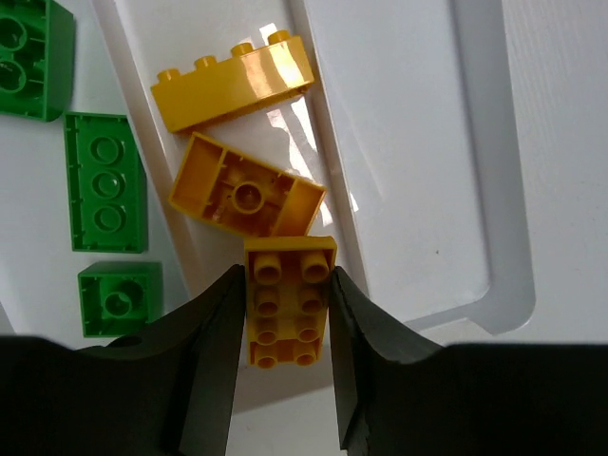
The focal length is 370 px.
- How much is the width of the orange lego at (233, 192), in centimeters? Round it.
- About 3cm.
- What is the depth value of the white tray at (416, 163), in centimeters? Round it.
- It's about 20cm away.
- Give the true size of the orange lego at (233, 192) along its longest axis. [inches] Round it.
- I'd say 2in.
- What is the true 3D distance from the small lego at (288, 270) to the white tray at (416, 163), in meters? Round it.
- 0.10m or so.
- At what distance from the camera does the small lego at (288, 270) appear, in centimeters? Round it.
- 13cm.
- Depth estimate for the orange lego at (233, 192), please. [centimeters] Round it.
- Approximately 15cm.
